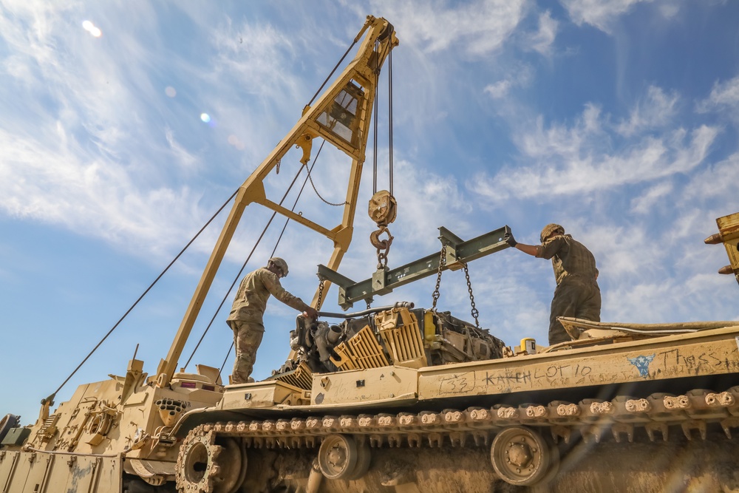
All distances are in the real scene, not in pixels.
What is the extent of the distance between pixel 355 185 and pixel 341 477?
28.6 feet

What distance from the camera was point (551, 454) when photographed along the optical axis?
3.98m

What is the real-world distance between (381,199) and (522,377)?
533 centimetres

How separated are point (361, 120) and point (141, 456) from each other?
8.51 metres

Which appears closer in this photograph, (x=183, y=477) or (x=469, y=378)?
(x=469, y=378)

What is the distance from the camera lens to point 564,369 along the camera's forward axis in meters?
3.78

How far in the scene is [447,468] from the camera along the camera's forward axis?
15.1 ft

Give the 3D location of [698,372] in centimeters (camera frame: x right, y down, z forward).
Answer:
(198, 76, 330)

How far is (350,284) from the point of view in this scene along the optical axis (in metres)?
9.05

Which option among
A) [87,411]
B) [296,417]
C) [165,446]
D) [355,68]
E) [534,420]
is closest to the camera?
[534,420]

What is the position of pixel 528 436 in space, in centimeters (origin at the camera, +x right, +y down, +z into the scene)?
(116, 139, 400)

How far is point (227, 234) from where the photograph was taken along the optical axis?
1081 centimetres

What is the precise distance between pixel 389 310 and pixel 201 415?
7.82 feet

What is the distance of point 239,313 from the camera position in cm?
805

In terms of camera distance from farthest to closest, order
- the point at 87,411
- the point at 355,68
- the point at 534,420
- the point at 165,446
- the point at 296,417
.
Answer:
the point at 355,68 → the point at 87,411 → the point at 165,446 → the point at 296,417 → the point at 534,420

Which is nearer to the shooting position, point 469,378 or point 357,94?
point 469,378

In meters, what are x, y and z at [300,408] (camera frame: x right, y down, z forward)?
(-0.63, 1.47, 4.98)

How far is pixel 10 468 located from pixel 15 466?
16cm

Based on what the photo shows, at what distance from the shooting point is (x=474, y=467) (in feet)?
14.6

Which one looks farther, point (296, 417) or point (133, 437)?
point (133, 437)

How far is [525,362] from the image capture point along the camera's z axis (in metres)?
3.98

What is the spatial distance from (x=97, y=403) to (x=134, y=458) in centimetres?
213

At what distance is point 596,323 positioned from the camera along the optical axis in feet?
14.0
